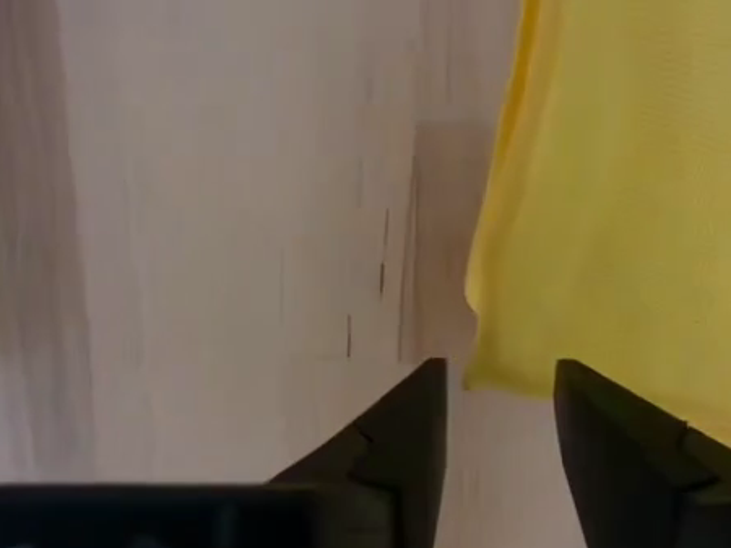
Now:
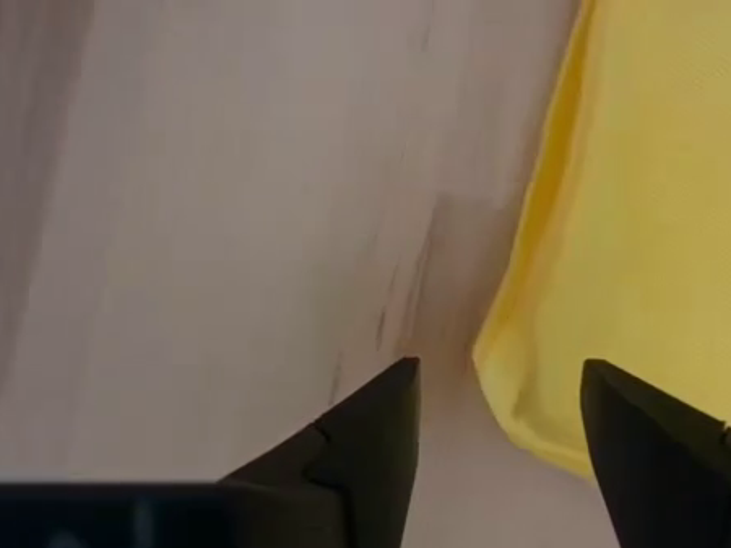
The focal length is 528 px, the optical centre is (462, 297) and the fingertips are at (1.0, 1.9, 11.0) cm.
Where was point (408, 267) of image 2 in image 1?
[399, 210]
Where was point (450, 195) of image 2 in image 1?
[429, 123]
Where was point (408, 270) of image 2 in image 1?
[399, 213]
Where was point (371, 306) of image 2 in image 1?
[370, 259]
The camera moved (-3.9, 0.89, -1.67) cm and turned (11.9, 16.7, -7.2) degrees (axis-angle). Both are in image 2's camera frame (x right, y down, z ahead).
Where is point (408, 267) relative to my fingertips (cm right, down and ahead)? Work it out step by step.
In image 1: (399, 210)
Lens distortion: small
With the camera's turn undone = (399, 210) rotated by (-11.9, -16.7, 7.2) degrees = (240, 301)
Disparity in x = 240 − 408 = -168 px
Pixels from centre = 240 − 462 = -222 px
Depth = (focal length × move right − pixels from centre × move ahead) / disparity = (528 × (-3.9) − (-222) × (-1.67)) / (-168) = (-2059.2 − 370.74) / (-168) = -2429.94 / (-168) = 14.5 cm
Right of the camera = (x − centre x) × depth / focal length = (408 − 462) × 14.5 / 528 = -1.5 cm
Down from the camera = (y − centre y) × depth / focal length = (267 − 297) × 14.5 / 528 = -0.8 cm
Offset = (right, down, depth) − fingertips = (-1.5, -0.8, 14.5) − (1.0, 1.9, 11.0) = (-2.5, -2.7, 3.5) cm
Between the fingers? no
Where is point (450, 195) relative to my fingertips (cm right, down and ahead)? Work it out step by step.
In image 1: (429, 123)
Lens distortion: small
With the camera's turn undone = (429, 123) rotated by (-11.9, -16.7, 7.2) degrees = (288, 220)
Disparity in x = 288 − 450 = -162 px
Pixels from centre = 288 − 462 = -174 px
Depth = (focal length × move right − pixels from centre × move ahead) / disparity = (528 × (-3.9) − (-174) × (-1.67)) / (-162) = (-2059.2 − 290.58) / (-162) = -2349.78 / (-162) = 14.5 cm
Right of the camera = (x − centre x) × depth / focal length = (450 − 462) × 14.5 / 528 = -0.3 cm
Down from the camera = (y − centre y) × depth / focal length = (195 − 297) × 14.5 / 528 = -2.8 cm
Offset = (right, down, depth) − fingertips = (-0.3, -2.8, 14.5) − (1.0, 1.9, 11.0) = (-1.3, -4.7, 3.5) cm
Between the fingers? no
